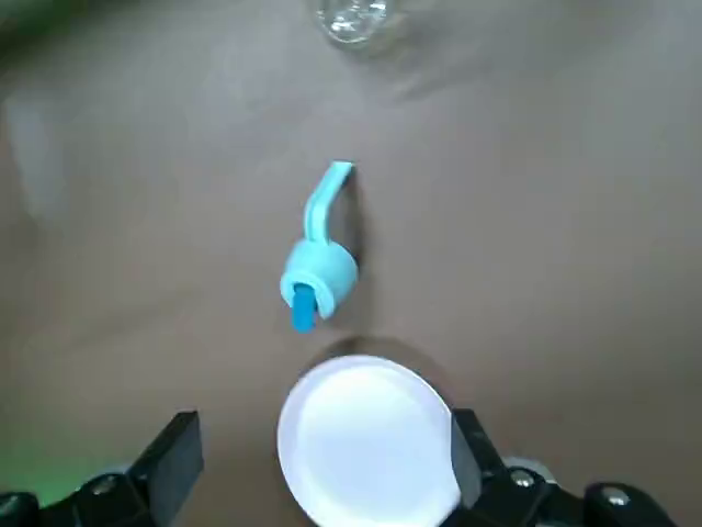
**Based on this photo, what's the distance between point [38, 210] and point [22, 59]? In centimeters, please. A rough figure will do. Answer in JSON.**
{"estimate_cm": 20}

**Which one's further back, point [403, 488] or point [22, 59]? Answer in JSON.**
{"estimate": "point [22, 59]"}

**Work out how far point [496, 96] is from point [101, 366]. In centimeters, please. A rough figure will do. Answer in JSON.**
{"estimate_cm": 54}

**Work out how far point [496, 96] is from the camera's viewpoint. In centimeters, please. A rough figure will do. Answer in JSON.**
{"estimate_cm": 40}

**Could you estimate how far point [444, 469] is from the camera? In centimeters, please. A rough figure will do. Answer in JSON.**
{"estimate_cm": 40}

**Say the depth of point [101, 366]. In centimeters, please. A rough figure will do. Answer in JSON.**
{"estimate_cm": 52}

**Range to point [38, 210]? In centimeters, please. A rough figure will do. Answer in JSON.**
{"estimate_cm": 55}

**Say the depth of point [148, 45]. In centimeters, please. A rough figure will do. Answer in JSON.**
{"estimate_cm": 51}

